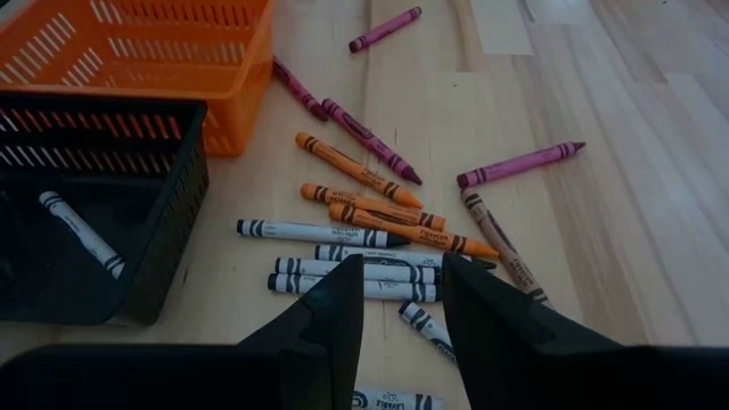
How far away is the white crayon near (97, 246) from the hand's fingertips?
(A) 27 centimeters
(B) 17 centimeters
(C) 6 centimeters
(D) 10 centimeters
B
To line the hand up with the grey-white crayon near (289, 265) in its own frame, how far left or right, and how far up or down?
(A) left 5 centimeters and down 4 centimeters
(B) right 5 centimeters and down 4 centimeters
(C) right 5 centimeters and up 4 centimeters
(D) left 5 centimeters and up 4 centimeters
A
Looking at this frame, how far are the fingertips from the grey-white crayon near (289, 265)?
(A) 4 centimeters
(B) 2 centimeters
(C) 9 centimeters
C
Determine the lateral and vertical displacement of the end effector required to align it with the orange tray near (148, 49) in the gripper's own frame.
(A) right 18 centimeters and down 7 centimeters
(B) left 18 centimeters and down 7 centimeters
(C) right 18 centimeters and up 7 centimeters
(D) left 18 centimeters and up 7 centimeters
D
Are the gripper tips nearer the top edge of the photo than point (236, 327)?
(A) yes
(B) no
A
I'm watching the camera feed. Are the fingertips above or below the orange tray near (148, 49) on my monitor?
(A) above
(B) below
B
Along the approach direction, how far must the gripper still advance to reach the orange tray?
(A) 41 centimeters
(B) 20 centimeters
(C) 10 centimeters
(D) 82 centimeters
B
